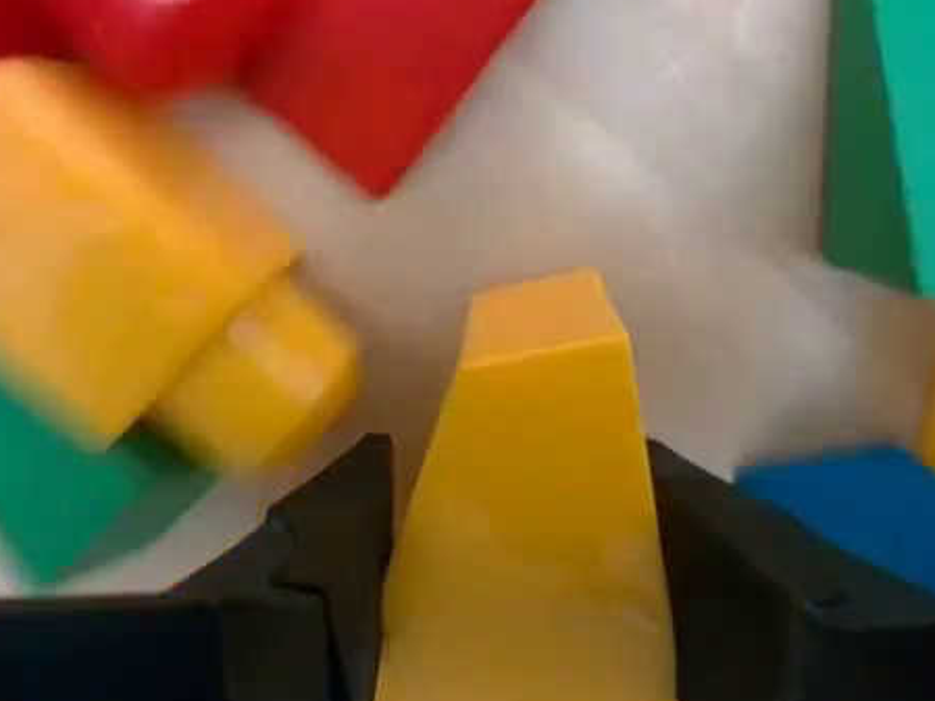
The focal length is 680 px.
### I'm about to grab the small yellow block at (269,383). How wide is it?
2.8 centimetres

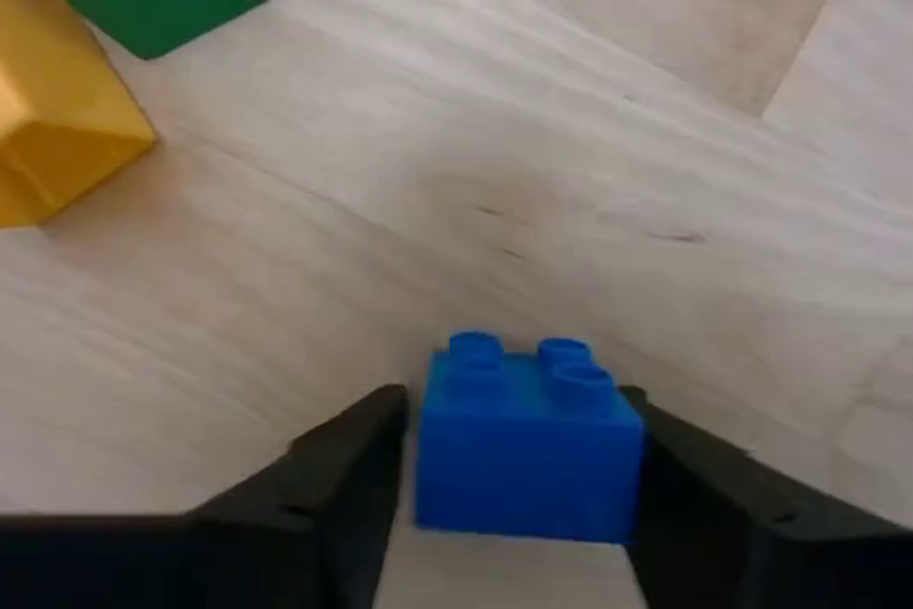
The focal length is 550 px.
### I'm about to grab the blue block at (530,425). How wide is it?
3.0 centimetres

